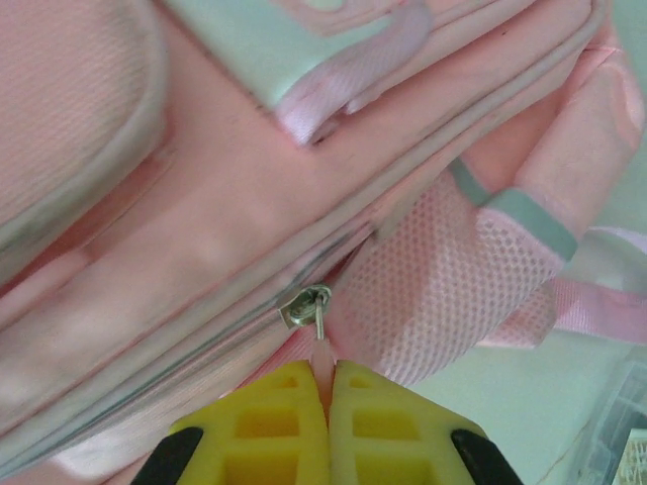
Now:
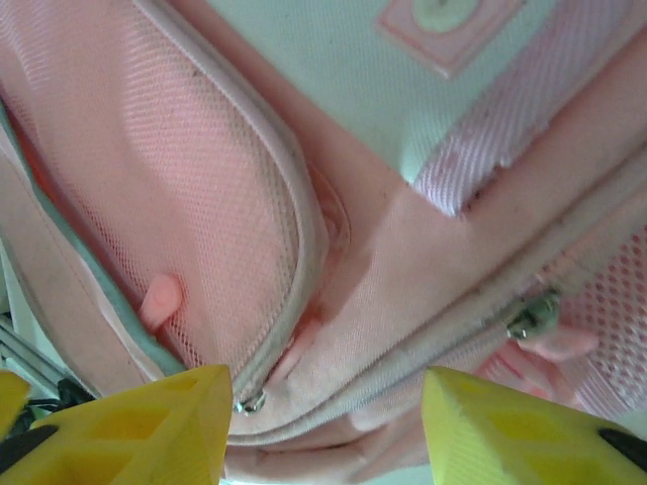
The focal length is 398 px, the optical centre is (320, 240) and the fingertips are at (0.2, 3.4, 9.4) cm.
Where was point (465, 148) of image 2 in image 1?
[330, 78]
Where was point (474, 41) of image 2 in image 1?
[346, 22]
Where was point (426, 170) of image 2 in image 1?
[293, 90]
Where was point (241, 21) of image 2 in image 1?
out of view
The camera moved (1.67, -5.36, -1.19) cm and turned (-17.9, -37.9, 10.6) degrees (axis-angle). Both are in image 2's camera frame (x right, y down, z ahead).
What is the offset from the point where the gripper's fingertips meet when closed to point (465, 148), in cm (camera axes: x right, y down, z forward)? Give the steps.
Match in image 1: (330, 78)
Lens distortion: small
With the camera's turn undone = (330, 78) rotated by (17.9, 37.9, -10.6) degrees = (622, -213)
Disparity in y = -213 − 148 = -361 px
Pixels from centre = -213 − 240 = -453 px
Depth = (focal length × move down − pixels from centre × move ahead) / disparity = (398 × (-5.36) − (-453) × (-1.19)) / (-361) = (-2133.28 − 539.07) / (-361) = -2672.35 / (-361) = 7.4 cm
Right of the camera = (x − centre x) × depth / focal length = (465 − 320) × 7.4 / 398 = 2.7 cm
Down from the camera = (y − centre y) × depth / focal length = (148 − 240) × 7.4 / 398 = -1.7 cm
From the fingertips = (right, down, depth) − fingertips = (2.7, -1.7, 7.4) − (0.2, 3.4, 9.4) = (2.5, -5.1, -2.0) cm
If I closed now, would that point be between the fingertips? no
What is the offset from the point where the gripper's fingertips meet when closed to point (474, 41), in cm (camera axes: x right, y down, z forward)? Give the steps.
Match in image 1: (346, 22)
Lens distortion: small
With the camera's turn undone = (346, 22) rotated by (17.9, 37.9, -10.6) degrees = (647, -350)
Disparity in y = -350 − 41 = -391 px
Pixels from centre = -350 − 240 = -590 px
Depth = (focal length × move down − pixels from centre × move ahead) / disparity = (398 × (-5.36) − (-590) × (-1.19)) / (-391) = (-2133.28 − 702.1) / (-391) = -2835.38 / (-391) = 7.3 cm
Right of the camera = (x − centre x) × depth / focal length = (474 − 320) × 7.3 / 398 = 2.8 cm
Down from the camera = (y − centre y) × depth / focal length = (41 − 240) × 7.3 / 398 = -3.6 cm
From the fingertips = (right, down, depth) − fingertips = (2.8, -3.6, 7.3) − (0.2, 3.4, 9.4) = (2.6, -7.0, -2.1) cm
If I closed now, would that point be between the fingertips? no
